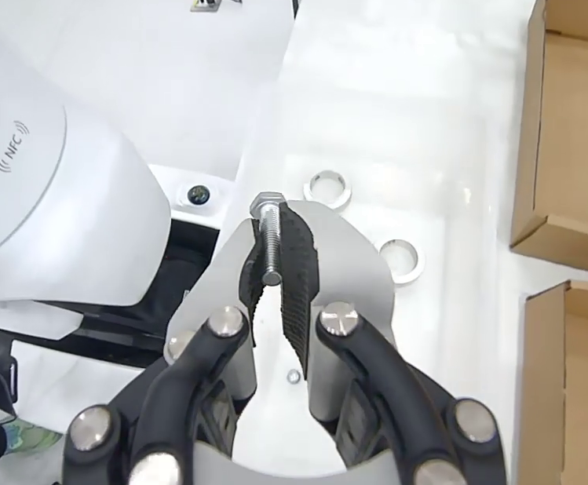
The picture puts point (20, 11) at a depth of 67.6 inches.
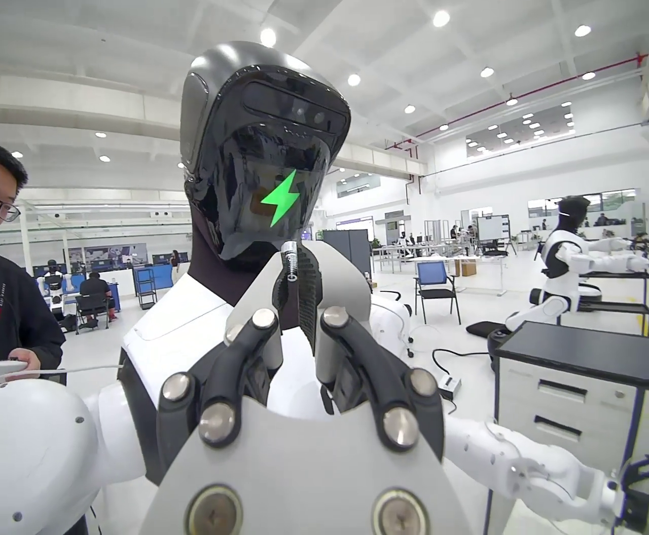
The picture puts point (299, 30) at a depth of 144.0 inches.
